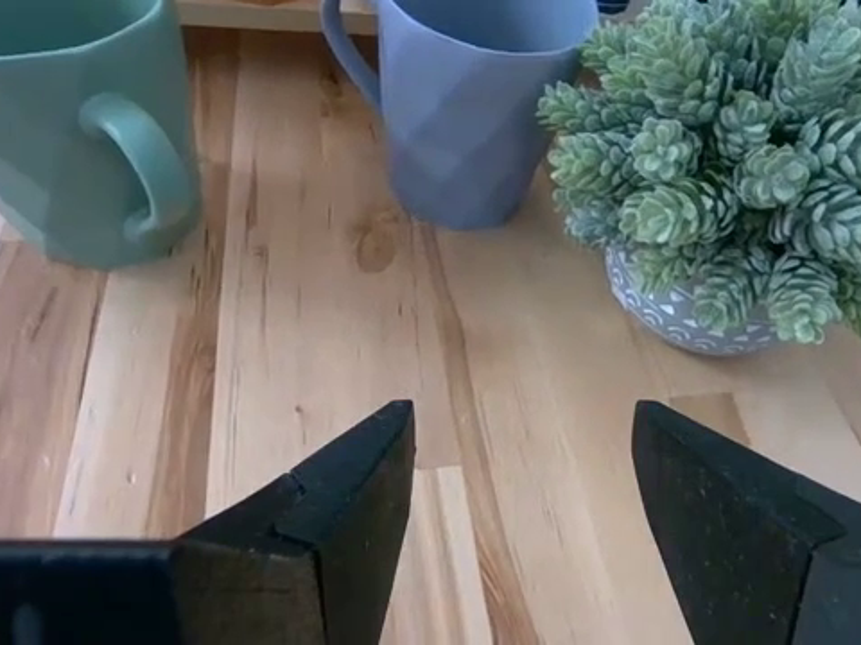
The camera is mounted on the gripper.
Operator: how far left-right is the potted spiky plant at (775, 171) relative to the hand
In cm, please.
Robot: Looks like 7.5 centimetres right.
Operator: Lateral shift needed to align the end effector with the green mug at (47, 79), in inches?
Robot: Best guess: 5.4 inches left.
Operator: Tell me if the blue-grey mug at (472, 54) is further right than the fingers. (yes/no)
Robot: No
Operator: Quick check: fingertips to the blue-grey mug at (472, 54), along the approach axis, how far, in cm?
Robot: Something like 13.0 centimetres.
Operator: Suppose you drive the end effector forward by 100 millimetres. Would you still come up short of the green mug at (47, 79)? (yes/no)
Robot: No
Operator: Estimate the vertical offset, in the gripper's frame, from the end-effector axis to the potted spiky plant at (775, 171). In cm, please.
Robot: Go 4.1 centimetres up.
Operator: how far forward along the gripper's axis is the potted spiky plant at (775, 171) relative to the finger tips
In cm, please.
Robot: 7.5 centimetres forward.
